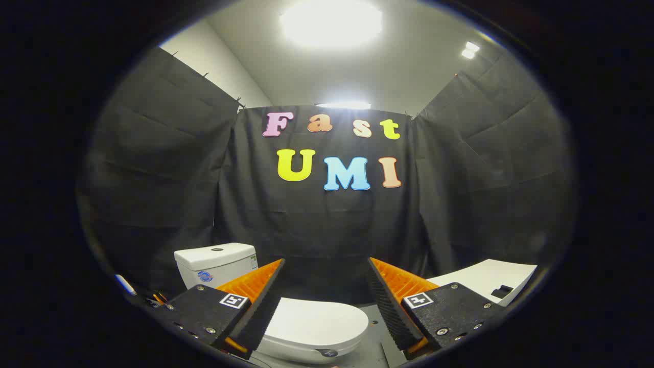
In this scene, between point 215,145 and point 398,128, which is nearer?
point 215,145

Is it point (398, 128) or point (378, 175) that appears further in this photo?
point (398, 128)

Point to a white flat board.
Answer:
(490, 283)

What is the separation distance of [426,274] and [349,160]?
3.818 feet

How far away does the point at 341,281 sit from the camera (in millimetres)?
1018

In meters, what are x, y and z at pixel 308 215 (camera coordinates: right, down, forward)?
(-0.164, 0.198, 1.159)

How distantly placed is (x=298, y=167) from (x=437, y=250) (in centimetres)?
123.6

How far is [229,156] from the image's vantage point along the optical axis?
1264mm

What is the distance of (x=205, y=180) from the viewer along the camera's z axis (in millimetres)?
1040

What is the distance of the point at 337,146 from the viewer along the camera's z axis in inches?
54.19

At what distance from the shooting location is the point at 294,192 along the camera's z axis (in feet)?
4.002

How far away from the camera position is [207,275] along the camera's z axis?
303mm

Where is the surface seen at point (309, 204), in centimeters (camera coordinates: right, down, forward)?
(-15.6, 11.4, 118.6)

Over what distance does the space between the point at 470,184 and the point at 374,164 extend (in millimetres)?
778

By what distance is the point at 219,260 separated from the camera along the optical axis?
37.3 cm

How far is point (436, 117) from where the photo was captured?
1.080m

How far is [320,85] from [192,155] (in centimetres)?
281.2

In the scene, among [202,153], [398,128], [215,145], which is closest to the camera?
[202,153]
